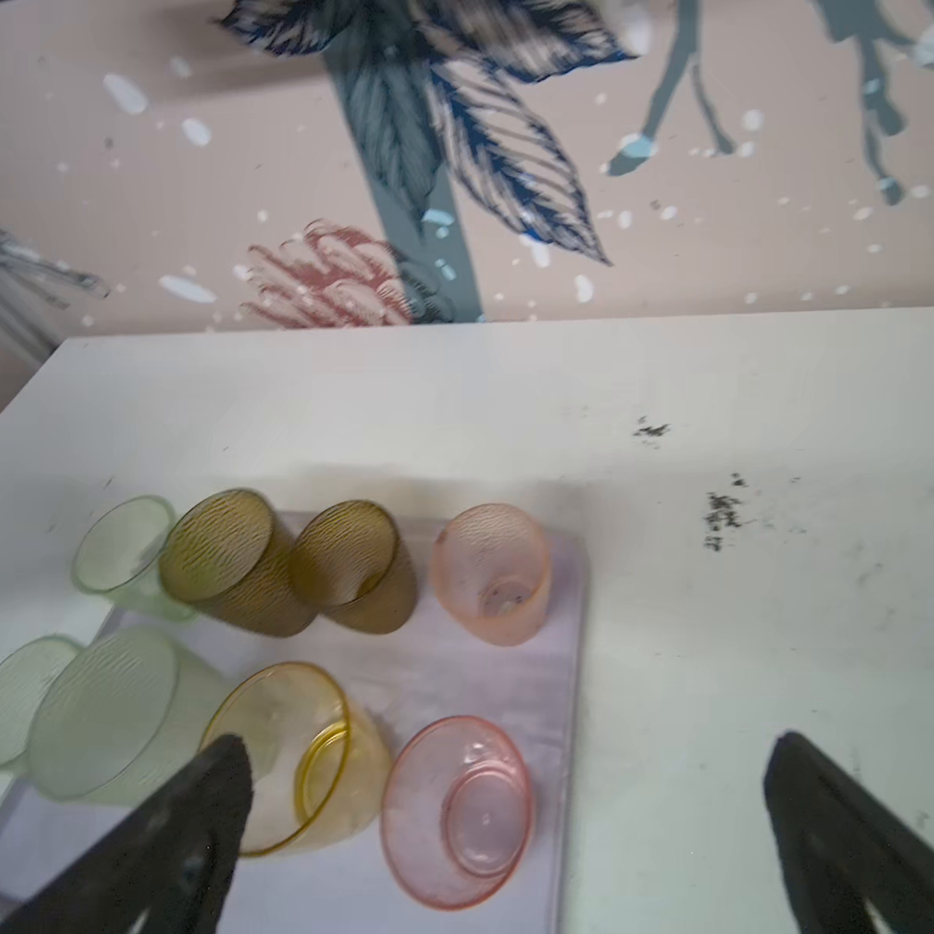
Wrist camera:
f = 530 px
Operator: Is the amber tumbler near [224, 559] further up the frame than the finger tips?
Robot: Yes.
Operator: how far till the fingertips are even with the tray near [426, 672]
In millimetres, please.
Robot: Approx. 202 millimetres.
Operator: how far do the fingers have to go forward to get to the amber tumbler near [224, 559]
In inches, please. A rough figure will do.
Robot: Approx. 9 inches.
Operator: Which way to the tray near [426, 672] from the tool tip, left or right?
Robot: Left.
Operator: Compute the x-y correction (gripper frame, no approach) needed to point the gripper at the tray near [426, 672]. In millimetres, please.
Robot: 54 millimetres left; 201 millimetres down.
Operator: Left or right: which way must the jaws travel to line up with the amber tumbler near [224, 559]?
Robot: Left.
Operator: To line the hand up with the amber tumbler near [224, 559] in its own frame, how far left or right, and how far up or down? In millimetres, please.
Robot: 191 millimetres left; 131 millimetres down.
